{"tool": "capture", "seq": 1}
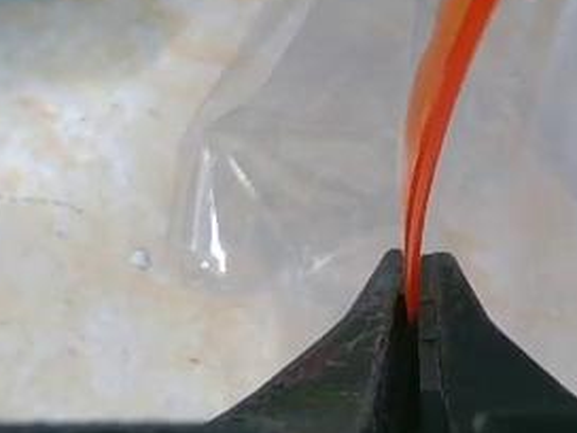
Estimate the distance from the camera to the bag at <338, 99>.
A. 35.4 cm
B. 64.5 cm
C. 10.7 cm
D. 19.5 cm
A
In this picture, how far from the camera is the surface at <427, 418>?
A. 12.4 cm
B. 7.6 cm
B
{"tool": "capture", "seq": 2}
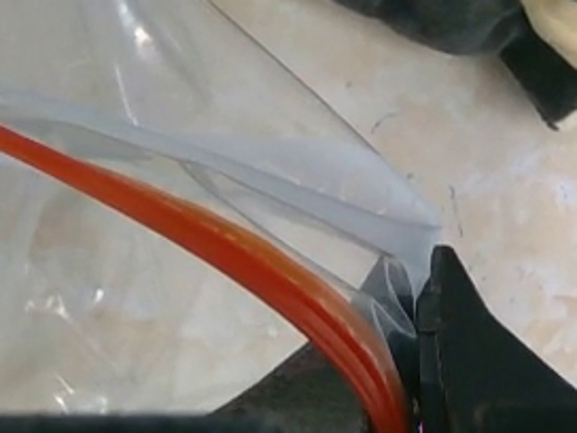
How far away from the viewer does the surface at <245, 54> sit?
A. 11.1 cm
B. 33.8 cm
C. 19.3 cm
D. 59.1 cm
B
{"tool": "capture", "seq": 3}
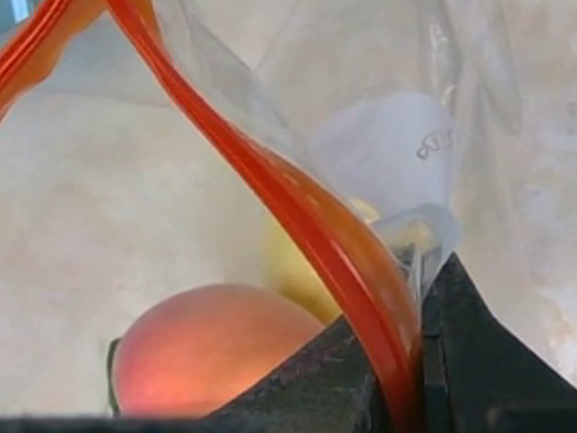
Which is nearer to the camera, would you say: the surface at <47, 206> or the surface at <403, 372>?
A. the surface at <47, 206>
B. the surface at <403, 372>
B
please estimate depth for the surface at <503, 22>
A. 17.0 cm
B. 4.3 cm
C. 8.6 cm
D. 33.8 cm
D
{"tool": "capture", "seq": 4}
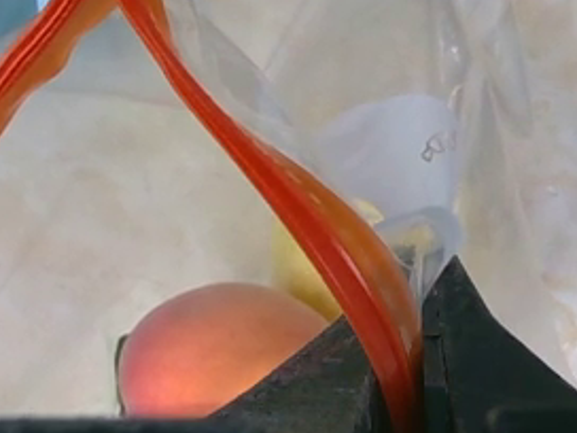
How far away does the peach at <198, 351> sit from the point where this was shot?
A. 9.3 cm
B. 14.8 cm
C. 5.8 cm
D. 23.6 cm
D
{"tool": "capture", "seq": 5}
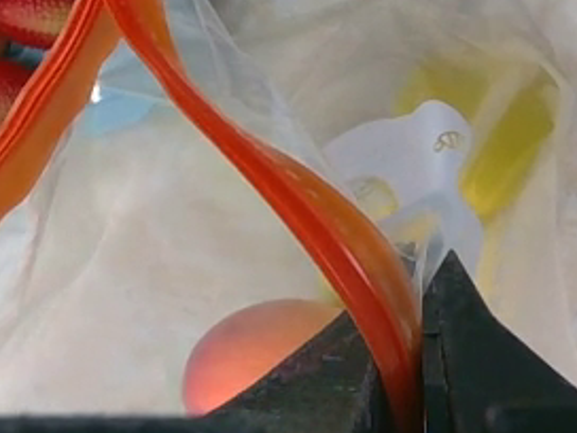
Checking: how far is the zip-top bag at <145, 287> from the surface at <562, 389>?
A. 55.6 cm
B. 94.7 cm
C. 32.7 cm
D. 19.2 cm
C
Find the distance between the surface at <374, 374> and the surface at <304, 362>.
0.9 cm
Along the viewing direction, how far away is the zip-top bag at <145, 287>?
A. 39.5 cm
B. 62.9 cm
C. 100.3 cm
A
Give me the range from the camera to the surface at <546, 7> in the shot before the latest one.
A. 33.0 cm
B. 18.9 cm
A
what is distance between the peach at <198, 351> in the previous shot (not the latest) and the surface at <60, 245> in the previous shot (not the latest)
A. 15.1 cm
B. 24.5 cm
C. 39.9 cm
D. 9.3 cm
A
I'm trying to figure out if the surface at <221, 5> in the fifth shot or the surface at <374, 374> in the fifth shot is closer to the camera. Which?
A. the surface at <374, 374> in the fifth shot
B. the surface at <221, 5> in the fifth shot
A
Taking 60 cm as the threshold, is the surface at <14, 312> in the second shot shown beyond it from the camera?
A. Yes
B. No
B
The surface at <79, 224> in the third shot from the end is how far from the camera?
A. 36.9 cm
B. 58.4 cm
A
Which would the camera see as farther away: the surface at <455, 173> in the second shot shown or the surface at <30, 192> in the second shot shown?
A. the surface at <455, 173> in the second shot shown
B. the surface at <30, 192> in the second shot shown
A
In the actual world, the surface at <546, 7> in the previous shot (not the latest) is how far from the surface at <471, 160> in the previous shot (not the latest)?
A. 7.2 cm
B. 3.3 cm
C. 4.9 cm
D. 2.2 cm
A
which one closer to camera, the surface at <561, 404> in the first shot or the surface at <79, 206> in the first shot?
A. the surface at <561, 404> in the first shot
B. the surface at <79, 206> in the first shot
A
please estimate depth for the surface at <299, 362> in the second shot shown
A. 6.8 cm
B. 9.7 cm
B
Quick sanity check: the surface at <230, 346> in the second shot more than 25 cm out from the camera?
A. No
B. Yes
B
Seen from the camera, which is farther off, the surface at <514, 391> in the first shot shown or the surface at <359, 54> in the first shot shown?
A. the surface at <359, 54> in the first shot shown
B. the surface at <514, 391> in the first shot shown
A
